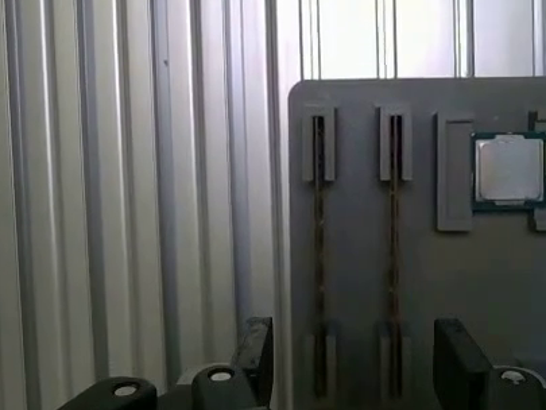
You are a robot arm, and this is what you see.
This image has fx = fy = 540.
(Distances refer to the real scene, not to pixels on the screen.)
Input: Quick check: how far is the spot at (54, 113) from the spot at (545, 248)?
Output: Roughly 10.4 inches.
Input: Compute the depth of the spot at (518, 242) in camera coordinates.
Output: I'd estimate 10.2 inches.
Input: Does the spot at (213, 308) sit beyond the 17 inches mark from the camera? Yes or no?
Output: no
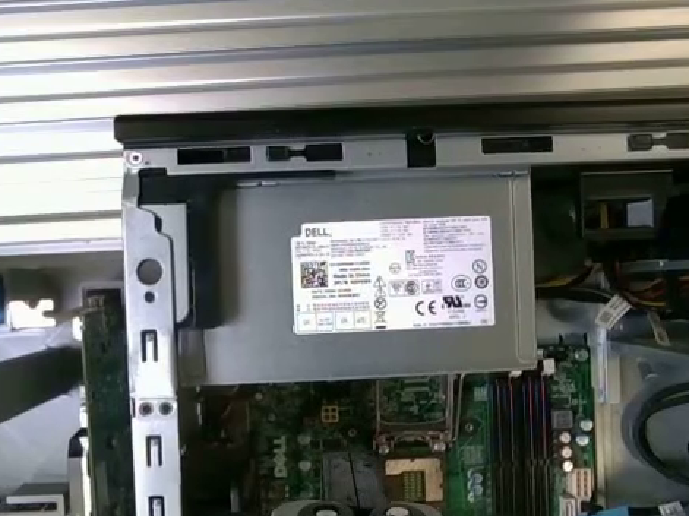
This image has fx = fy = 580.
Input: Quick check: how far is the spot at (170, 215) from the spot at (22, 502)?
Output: Roughly 9.8 inches.
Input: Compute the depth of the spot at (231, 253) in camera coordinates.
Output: I'd estimate 8.7 inches.
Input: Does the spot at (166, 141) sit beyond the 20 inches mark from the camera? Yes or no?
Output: no
